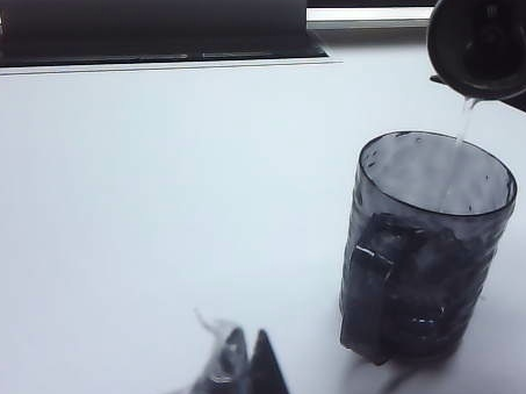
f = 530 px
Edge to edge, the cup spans 7.0 centimetres.
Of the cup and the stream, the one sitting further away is the stream.
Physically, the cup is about 12.2 centimetres in length.
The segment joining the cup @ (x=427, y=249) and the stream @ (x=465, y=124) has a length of 30.6 centimetres.
